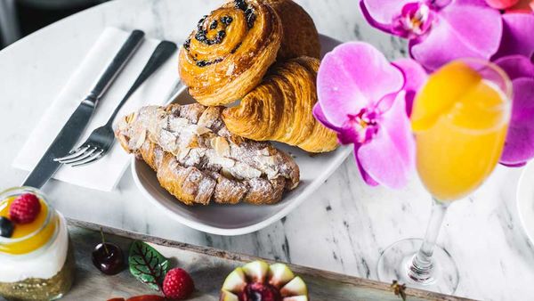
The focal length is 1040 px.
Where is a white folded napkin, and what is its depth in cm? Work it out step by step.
Pixel: (105, 108)
Opposite edges: (53, 177), (153, 40)
Size in the image = sqrt((153 - 53)^2 + (177 - 40)^2) = 170 px
Physical size: about 16.2 cm
Depth = focal length * physical size / size in the image = 1040 * 16.2 / 170 = 99.1 cm
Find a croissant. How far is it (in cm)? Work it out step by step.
Pixel: (206, 157)
Opposite edges: (118, 123), (293, 187)
Size in the image = sqrt((293 - 118)^2 + (187 - 123)^2) = 186 px
Physical size: about 15.8 cm
Depth = focal length * physical size / size in the image = 1040 * 15.8 / 186 = 88.3 cm
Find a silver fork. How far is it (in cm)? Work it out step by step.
Pixel: (106, 130)
Opposite edges: (76, 166), (171, 42)
Size in the image = sqrt((171 - 76)^2 + (166 - 42)^2) = 156 px
Physical size: about 14.4 cm
Depth = focal length * physical size / size in the image = 1040 * 14.4 / 156 = 96.0 cm
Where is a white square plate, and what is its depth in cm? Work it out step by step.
Pixel: (242, 212)
Opposite edges: (155, 205), (351, 151)
Size in the image = sqrt((351 - 155)^2 + (205 - 151)^2) = 203 px
Physical size: about 17.4 cm
Depth = focal length * physical size / size in the image = 1040 * 17.4 / 203 = 89.1 cm
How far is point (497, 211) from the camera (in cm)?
91.7
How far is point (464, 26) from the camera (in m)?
0.753
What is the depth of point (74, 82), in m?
1.004
